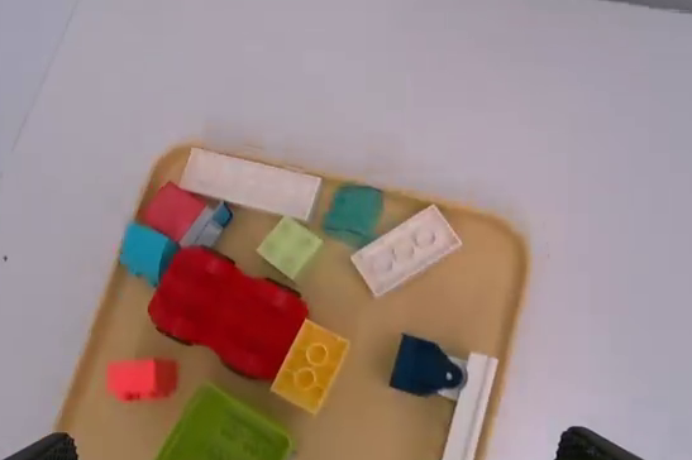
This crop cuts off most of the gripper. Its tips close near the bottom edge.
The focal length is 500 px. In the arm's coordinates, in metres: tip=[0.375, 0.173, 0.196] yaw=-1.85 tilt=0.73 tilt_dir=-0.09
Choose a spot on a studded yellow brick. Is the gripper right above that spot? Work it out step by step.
Studded yellow brick: at (311, 367)
Spot straight below the gripper: (378, 425)
Offset right in the picture ≈ -0.038 m
Offset up in the picture ≈ 0.034 m
Picture right, in the arm's axes = (cos(yaw), sin(yaw)) = (cos(-1.85), sin(-1.85)) = (-0.276, -0.961)
Picture up, in the arm's axes = (-sin(yaw), cos(yaw)) = (0.961, -0.276)
Move = offset right × picture right + offset up × picture up = -0.038 × (-0.276, -0.961) + 0.034 × (0.961, -0.276) = (0.043, 0.027) m
Goal = tip + move = (0.375, 0.173) + (0.043, 0.027) = (0.418, 0.200) m
Distance to move = √(0.043² + 0.027²) = 0.051 m
Lined up (within 0.02 m)? 0.051 ≥ 0.02, so no
